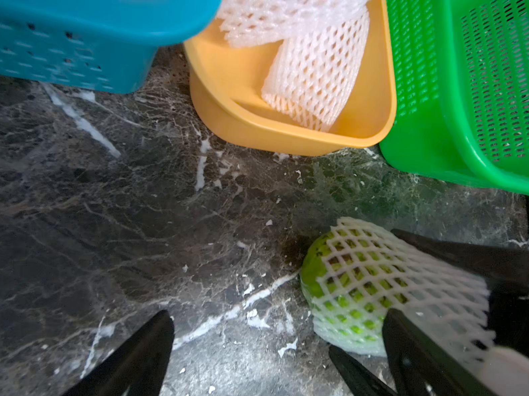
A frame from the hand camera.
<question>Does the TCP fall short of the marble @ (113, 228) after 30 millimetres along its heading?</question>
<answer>Yes</answer>
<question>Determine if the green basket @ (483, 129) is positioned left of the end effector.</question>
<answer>No</answer>
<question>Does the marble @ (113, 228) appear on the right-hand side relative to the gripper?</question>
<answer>No</answer>
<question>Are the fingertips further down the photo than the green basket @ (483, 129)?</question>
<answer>Yes</answer>
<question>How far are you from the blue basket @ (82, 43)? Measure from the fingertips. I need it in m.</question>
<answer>Approximately 0.135 metres</answer>
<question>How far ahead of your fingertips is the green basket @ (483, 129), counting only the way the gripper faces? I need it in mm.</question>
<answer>Approximately 280 millimetres</answer>
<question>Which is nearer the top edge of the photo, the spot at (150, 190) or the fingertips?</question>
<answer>The spot at (150, 190)</answer>
